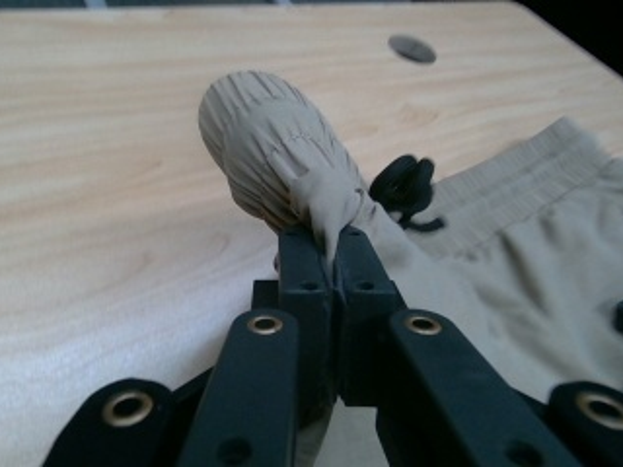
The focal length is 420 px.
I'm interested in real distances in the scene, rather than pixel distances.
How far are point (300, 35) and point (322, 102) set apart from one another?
0.312 ft

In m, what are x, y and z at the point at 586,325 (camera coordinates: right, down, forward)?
(0.159, 0.054, 0.257)

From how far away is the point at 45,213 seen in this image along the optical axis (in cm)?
20.4

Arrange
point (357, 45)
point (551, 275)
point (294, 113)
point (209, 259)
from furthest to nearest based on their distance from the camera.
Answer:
point (357, 45) → point (551, 275) → point (209, 259) → point (294, 113)

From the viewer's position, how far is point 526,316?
24.7 cm

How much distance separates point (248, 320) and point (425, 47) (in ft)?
1.399

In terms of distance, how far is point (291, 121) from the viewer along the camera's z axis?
12.7 cm

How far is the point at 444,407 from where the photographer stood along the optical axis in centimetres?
5.5

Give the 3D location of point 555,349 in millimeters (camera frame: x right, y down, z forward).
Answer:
(131, 62, 237)

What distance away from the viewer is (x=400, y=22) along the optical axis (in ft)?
1.471

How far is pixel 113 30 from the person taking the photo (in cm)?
31.2

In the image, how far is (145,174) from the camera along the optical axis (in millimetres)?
237

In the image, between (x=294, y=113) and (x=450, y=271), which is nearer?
(x=294, y=113)

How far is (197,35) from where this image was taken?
0.337 metres

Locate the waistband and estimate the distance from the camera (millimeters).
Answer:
(283, 162), 117 millimeters

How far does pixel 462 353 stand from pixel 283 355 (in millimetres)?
27

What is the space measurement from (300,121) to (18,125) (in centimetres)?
19.9

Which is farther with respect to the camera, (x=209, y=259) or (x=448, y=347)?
(x=209, y=259)

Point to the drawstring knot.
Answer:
(403, 183)
